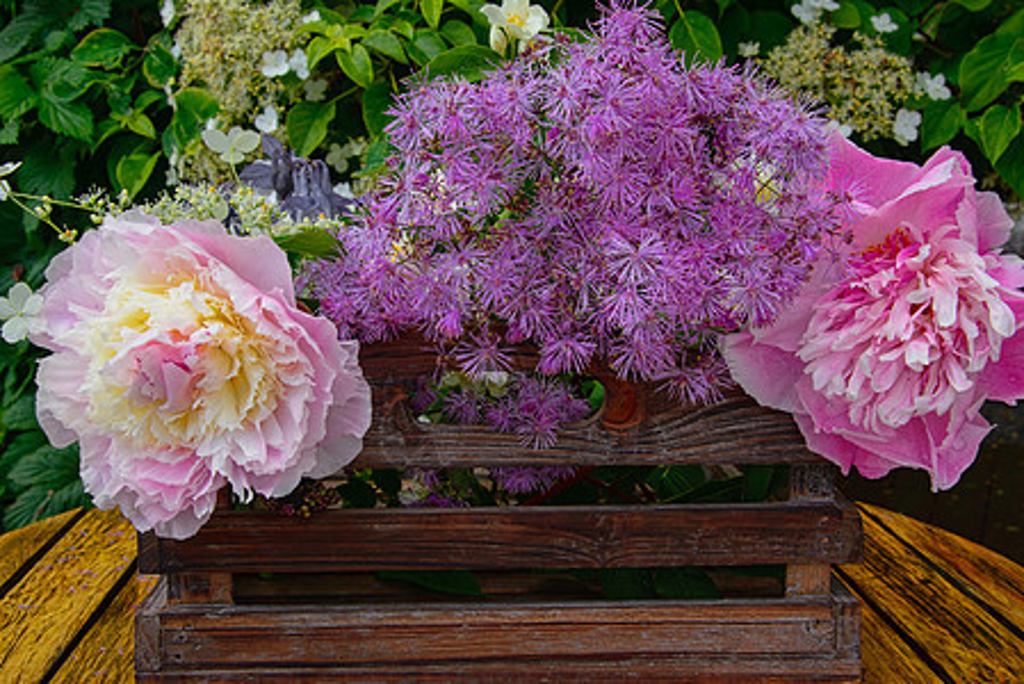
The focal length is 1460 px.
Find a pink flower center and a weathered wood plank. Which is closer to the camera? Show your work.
Pink flower center: pixel (908, 329), depth ≈ 68.3 cm
Weathered wood plank: pixel (516, 536), depth ≈ 75.9 cm
Comparison: 68.3 < 75.9
Closer: pink flower center
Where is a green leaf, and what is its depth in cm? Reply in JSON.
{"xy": [436, 580], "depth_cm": 80.3}
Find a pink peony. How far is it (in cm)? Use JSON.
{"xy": [190, 372], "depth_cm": 67.0}
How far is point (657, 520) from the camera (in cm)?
76.2
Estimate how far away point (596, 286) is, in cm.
68.9
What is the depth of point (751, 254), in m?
0.68
